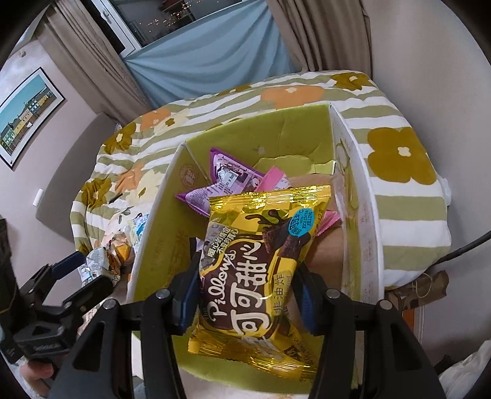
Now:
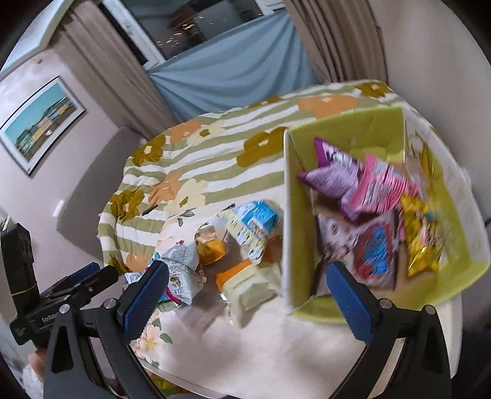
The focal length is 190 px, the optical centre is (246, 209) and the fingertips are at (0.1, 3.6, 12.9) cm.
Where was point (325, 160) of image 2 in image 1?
[213, 176]
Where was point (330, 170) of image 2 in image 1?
[206, 190]
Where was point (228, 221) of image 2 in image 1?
[130, 230]
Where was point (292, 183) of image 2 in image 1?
[162, 202]
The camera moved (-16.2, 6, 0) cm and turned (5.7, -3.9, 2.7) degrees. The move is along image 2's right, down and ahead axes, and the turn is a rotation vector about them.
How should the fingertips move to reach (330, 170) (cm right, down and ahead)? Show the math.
Match in image 1: (206, 190)
Lens distortion: too large to triangulate
Depth by eye ≈ 25.5 cm
Right of the camera ≈ 12.4 cm
Down from the camera ≈ -5.8 cm
Offset = (right, down, depth) - fingertips = (12.4, -5.8, 25.5) - (0.1, 3.6, 12.9) = (12.3, -9.4, 12.6) cm
If I closed now, would that point be between the fingertips? no
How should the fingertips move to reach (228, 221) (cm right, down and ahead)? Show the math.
Match in image 1: (130, 230)
Lens distortion: too large to triangulate
Depth by eye ≈ 31.2 cm
Right of the camera = (x - centre x) · depth / focal length = (228 - 246) · 31.2 / 190 = -3.0 cm
Down from the camera = (y - centre y) · depth / focal length = (221 - 209) · 31.2 / 190 = 2.0 cm
Offset = (right, down, depth) - fingertips = (-3.0, 2.0, 31.2) - (0.1, 3.6, 12.9) = (-3.1, -1.6, 18.3) cm
If I closed now, would that point be between the fingertips? no
